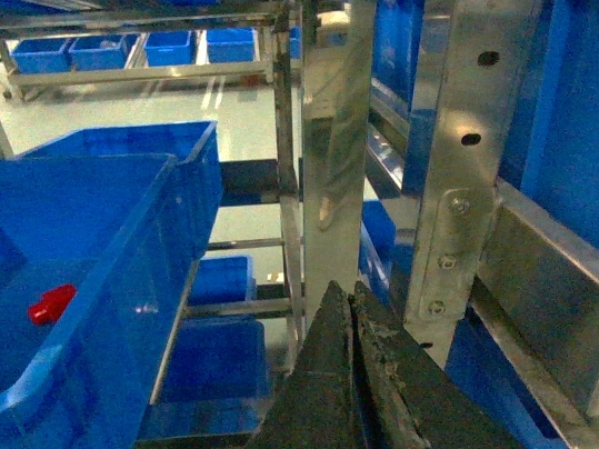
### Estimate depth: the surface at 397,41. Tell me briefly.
Looks like 771 millimeters.

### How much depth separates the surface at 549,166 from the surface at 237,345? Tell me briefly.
The surface at 237,345 is 667 millimeters farther back.

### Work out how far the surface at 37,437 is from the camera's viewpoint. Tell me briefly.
Approximately 254 millimeters.

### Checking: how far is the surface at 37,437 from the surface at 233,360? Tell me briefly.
About 749 millimeters.

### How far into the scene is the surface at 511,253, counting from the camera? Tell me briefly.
Looks like 304 millimeters.

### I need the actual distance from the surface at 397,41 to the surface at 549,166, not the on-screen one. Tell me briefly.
I'd say 545 millimeters.

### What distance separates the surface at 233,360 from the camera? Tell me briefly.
The camera is 981 millimeters from the surface at 233,360.

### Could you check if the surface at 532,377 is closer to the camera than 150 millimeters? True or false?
False

